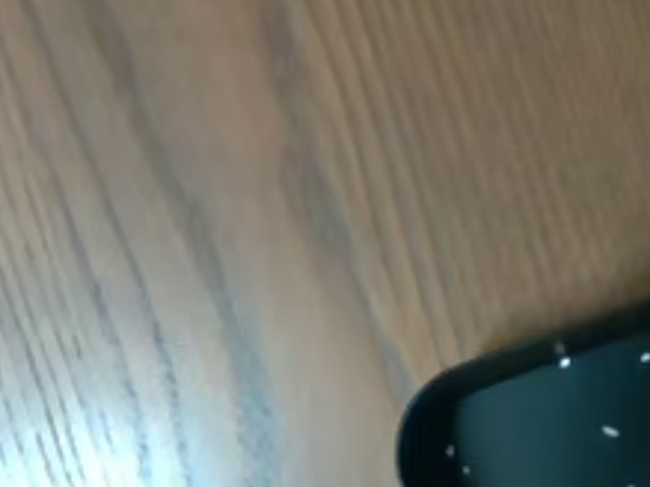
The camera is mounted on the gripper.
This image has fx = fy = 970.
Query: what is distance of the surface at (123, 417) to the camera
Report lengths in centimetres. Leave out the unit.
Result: 32.0
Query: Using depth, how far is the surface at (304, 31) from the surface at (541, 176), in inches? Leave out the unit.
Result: 3.7
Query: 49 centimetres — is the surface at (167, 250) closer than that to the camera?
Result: Yes.
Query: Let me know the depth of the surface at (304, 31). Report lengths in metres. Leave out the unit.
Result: 0.332
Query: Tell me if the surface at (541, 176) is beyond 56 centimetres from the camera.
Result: No.
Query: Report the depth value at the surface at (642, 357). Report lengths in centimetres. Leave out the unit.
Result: 30.3
